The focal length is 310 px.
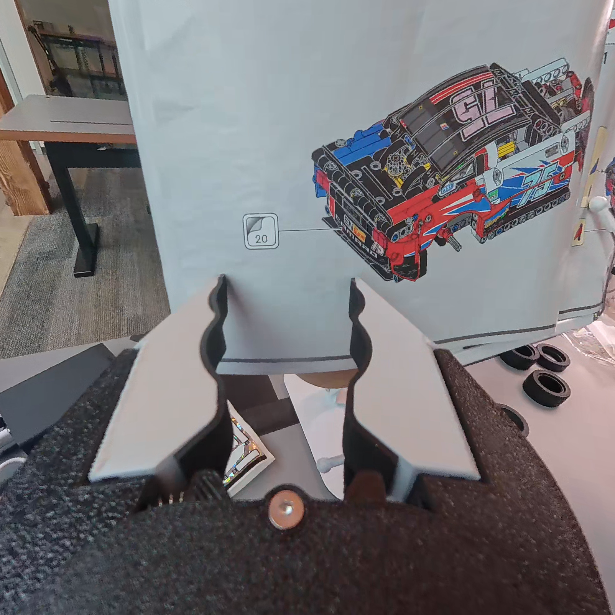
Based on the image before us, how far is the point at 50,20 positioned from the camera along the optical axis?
2.443 m

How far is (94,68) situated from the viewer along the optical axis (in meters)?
3.116

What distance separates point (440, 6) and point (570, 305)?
21.1 centimetres

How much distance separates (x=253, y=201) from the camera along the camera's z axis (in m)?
0.137

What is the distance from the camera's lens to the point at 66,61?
2863mm

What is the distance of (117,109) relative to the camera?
1443 millimetres

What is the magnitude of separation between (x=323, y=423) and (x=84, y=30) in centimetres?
395.3

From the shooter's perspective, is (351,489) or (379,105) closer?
(351,489)

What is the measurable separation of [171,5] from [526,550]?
0.606 ft

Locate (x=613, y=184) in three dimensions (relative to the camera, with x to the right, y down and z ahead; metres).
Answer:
(0.210, -0.085, 0.224)

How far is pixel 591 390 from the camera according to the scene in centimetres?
42.8

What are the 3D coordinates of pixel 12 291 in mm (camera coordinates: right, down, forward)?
(-1355, -74, 1355)

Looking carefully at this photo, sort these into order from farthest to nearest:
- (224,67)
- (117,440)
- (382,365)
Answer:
(224,67)
(382,365)
(117,440)

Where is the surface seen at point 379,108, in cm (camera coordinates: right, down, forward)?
(3.1, -8.7, 13.8)

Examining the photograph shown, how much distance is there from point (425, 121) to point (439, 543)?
0.159 m

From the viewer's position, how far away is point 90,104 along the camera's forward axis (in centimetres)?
145.5

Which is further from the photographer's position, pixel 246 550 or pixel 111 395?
pixel 111 395

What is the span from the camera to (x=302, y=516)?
51 mm

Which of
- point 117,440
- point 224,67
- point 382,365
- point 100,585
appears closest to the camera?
point 100,585

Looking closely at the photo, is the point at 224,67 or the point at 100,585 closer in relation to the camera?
the point at 100,585

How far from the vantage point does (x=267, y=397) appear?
13.60 inches

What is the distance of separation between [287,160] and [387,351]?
9.3 cm

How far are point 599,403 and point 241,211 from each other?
0.515 m
